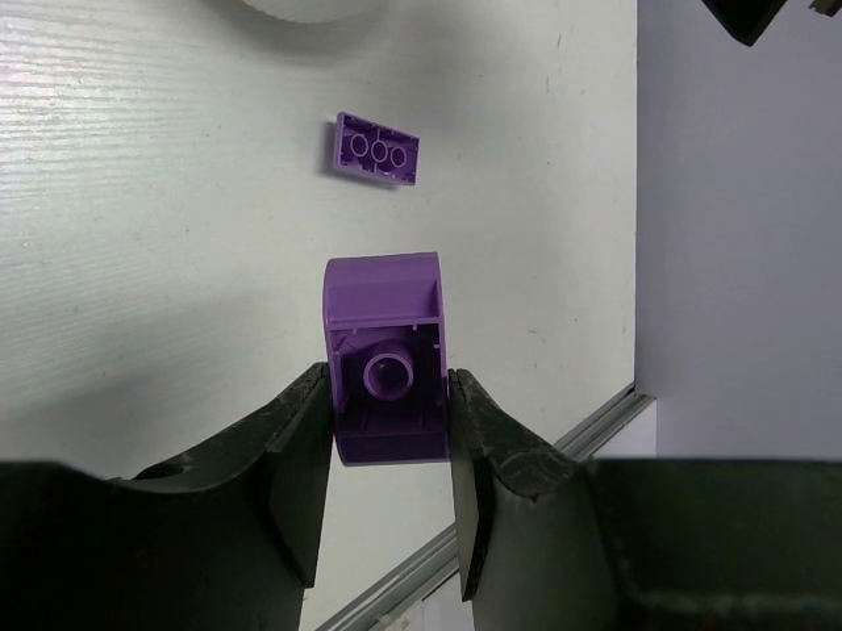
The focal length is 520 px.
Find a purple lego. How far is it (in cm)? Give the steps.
Pixel: (382, 303)
Endpoints: (380, 257), (392, 462)
Size in pixels = sqrt((392 - 380)^2 + (462 - 257)^2) = 205 px
Physical size ≈ 5.7 cm
Distance = focal length * physical size / size in pixels = 520 * 5.7 / 205 = 14.5 cm
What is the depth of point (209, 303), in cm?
28.3
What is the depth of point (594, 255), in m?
0.57
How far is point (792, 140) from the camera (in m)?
0.55
